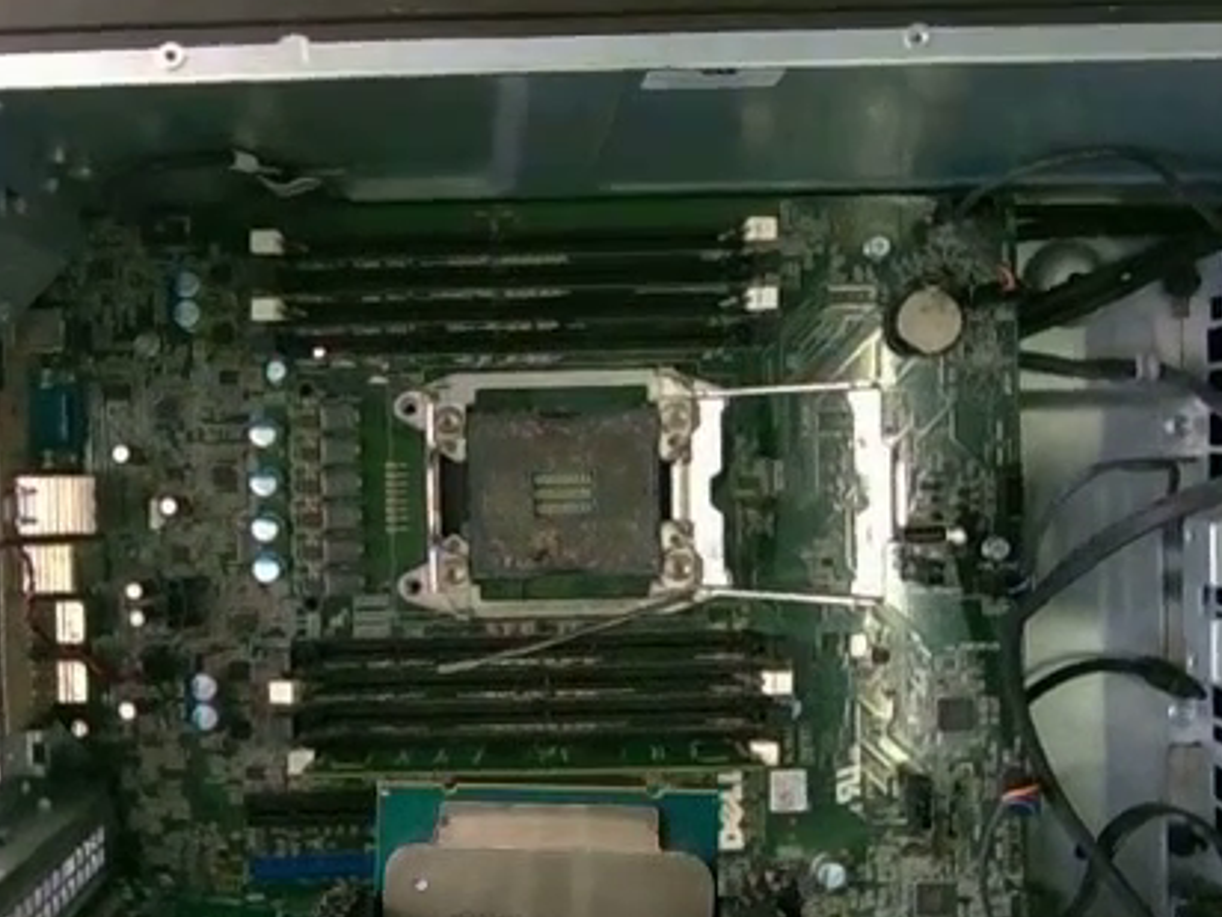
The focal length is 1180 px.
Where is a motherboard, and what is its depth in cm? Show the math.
Location: (582, 494)
Edges: (34, 630), (989, 630)
Span in the image = 989 - 34 = 955 px
Actual span: about 29.4 cm
Distance from the camera = focal length * actual span / span in the image = 1180 * 29.4 / 955 = 36.3 cm
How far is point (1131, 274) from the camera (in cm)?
37.2
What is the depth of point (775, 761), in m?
0.349
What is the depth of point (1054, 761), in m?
0.380
